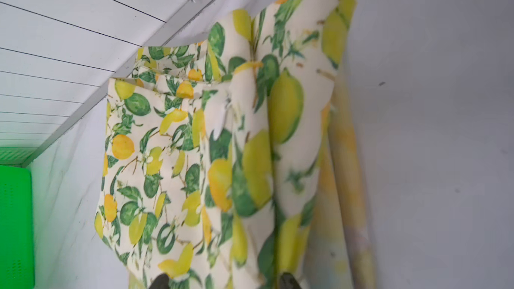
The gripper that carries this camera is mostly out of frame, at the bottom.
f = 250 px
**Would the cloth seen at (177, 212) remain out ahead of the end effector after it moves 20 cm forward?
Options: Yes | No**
No

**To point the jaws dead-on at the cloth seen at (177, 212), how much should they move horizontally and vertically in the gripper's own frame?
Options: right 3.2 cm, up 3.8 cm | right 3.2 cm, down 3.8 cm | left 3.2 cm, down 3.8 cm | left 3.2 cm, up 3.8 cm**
left 3.2 cm, down 3.8 cm

